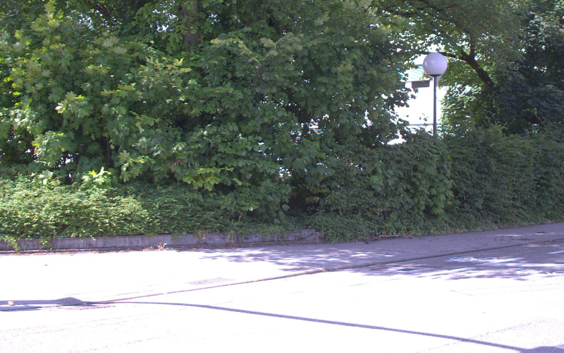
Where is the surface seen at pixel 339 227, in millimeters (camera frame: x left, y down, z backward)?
(-1088, 944, -20080)

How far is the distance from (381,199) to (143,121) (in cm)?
502

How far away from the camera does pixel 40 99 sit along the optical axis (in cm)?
1859

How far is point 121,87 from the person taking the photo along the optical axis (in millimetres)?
19292

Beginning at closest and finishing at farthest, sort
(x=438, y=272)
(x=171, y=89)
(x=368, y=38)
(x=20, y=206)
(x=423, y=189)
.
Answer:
(x=438, y=272) → (x=20, y=206) → (x=171, y=89) → (x=368, y=38) → (x=423, y=189)

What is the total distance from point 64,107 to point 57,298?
267 inches

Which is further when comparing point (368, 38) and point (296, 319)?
point (368, 38)

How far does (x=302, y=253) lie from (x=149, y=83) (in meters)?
3.91

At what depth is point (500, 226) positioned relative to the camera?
946 inches

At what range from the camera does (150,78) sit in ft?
61.3

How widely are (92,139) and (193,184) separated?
6.74 ft

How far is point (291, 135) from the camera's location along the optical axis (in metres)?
19.4

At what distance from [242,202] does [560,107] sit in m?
12.6

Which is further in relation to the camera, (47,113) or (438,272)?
(47,113)

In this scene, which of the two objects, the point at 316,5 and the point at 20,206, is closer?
the point at 20,206

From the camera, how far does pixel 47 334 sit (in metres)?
9.89

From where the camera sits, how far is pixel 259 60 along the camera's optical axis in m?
18.0

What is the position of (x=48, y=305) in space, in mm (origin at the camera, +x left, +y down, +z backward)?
(2717, 1485, -12420)

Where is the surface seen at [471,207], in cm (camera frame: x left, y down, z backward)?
(-416, 68, -2355)

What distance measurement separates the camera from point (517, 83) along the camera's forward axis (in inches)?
1145

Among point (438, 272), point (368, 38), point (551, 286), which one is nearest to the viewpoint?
point (551, 286)

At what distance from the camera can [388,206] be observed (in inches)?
829

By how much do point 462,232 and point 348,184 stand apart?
360 cm
